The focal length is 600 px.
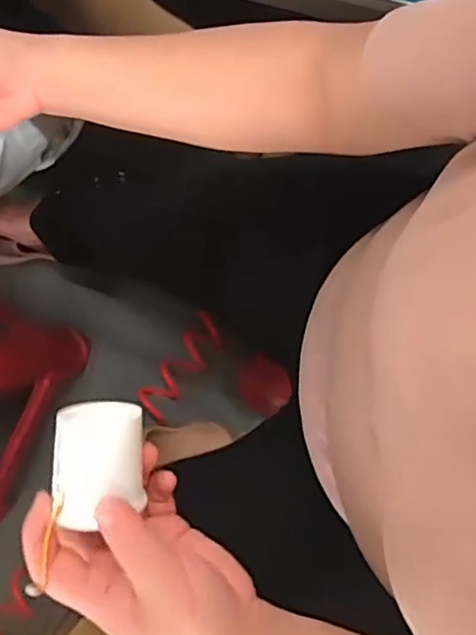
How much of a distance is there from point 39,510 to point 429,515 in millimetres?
215

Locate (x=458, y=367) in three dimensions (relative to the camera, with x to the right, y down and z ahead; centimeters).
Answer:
(10.4, 2.0, 29.9)

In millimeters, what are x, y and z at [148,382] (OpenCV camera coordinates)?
(-155, 99, 1098)

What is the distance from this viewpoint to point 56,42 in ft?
1.35

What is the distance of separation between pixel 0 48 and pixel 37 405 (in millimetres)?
752

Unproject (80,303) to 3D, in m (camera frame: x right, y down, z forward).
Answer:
(-0.306, -0.039, 1.195)

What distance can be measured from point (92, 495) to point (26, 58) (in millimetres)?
285

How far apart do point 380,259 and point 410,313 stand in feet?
0.19

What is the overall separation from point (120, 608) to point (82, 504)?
0.06 meters

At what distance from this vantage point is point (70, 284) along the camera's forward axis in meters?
1.20

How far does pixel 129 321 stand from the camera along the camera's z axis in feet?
3.72

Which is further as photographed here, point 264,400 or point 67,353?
point 67,353

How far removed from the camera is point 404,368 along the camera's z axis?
1.090 feet

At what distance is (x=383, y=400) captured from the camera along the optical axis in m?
0.35

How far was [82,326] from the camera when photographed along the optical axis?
1.20 m

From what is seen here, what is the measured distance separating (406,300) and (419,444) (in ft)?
0.24

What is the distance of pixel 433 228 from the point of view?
31.1 centimetres

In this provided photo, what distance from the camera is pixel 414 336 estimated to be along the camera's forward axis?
327mm

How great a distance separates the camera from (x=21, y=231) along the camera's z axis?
3.418ft
